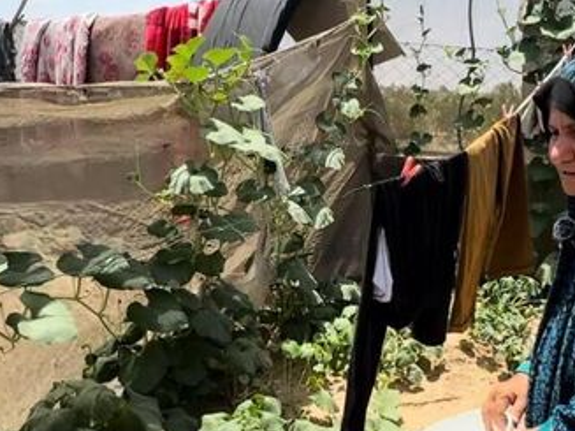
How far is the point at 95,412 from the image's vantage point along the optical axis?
278cm

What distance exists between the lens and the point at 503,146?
2655 millimetres

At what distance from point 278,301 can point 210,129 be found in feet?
4.27

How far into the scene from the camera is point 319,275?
4636mm

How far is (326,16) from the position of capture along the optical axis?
15.5ft

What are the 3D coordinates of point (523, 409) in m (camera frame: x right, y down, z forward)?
(0.50, 0.41, 1.62)

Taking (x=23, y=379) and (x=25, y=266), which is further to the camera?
(x=23, y=379)

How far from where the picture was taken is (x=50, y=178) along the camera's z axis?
2.69m

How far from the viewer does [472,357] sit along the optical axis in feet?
14.0

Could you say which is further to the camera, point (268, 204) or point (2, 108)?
point (268, 204)

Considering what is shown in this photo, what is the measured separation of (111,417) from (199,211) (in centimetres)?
88

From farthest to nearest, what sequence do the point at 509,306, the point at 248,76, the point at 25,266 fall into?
the point at 509,306
the point at 248,76
the point at 25,266

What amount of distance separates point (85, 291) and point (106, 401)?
0.47 metres

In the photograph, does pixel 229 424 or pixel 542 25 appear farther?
pixel 542 25

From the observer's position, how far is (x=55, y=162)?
2.70 metres

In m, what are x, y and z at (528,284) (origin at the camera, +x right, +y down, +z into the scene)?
(1.50, 0.42, 4.84)

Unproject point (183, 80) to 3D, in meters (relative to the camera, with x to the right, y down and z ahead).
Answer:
(-0.38, -0.50, 2.98)

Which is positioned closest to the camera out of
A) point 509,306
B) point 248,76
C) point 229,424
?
point 229,424

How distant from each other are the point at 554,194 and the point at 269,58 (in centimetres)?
220

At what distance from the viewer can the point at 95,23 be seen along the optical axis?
211 inches

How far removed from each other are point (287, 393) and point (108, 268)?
50.5 inches

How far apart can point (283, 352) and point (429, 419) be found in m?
0.78

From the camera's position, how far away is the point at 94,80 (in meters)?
5.51
